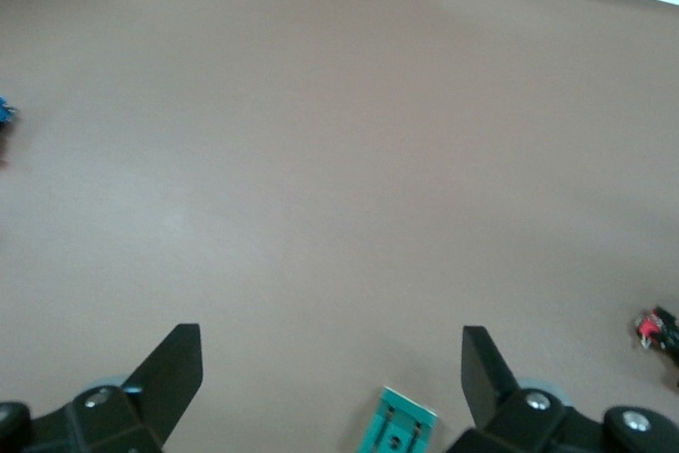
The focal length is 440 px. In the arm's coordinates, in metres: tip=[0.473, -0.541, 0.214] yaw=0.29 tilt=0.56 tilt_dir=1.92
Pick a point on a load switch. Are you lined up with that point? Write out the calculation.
Load switch: pixel (396, 424)
Where the gripper would land: (359, 382)
Error right in the image: about 0.027 m
Error up in the image: about -0.031 m
Image right, in the arm's axes = (cos(yaw), sin(yaw)) = (cos(0.29), sin(0.29)) = (0.958, 0.286)
Image up, in the arm's axes = (-sin(yaw), cos(yaw)) = (-0.286, 0.958)
Move = error right * image right + error up * image up = 0.027 * (0.958, 0.286) + (-0.031) * (-0.286, 0.958) = (0.035, -0.022) m
Target = tip + move = (0.473, -0.541) + (0.035, -0.022) = (0.508, -0.563) m
Length of the move = sqrt(0.035^2 + (-0.022)^2) = 0.041 m
Lined up (within 0.02 m)? 0.041 >= 0.02, so no
